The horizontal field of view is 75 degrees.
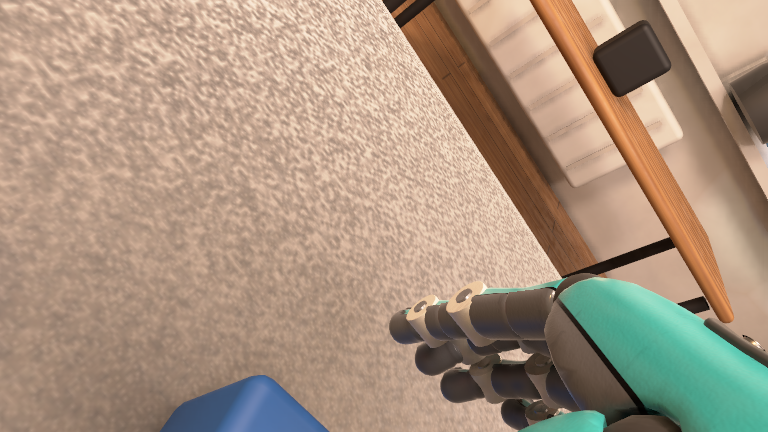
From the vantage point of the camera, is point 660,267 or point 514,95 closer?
point 514,95

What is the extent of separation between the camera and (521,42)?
87.47 inches

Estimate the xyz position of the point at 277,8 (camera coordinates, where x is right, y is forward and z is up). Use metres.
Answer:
(-0.067, 0.319, 0.131)

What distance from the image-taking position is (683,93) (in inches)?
88.13

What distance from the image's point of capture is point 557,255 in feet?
7.517

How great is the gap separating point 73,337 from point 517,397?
0.133 meters

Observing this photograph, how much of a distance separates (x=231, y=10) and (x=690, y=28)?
2.211m

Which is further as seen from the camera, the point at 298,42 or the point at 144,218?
the point at 298,42

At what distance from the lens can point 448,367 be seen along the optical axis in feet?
0.440

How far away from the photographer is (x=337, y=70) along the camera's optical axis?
0.342m

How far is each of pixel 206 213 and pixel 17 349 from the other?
0.277ft

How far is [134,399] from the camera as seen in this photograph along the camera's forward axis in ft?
0.530

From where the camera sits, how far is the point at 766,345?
2.586 meters

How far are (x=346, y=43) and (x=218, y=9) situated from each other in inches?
4.47

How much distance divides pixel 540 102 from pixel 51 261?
7.685 ft

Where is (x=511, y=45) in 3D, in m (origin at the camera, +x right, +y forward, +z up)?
(0.567, 2.243, 0.759)

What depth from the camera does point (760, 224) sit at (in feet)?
7.714

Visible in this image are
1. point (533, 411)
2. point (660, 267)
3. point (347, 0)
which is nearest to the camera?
point (533, 411)

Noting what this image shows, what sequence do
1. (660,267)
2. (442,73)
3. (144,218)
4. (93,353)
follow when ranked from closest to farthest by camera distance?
(93,353) < (144,218) < (442,73) < (660,267)

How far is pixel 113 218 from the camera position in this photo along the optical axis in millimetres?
181

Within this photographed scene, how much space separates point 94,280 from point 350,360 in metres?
0.118

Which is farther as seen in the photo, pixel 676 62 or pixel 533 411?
pixel 676 62

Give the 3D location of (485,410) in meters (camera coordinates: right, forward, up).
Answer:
(0.062, 0.307, -0.119)
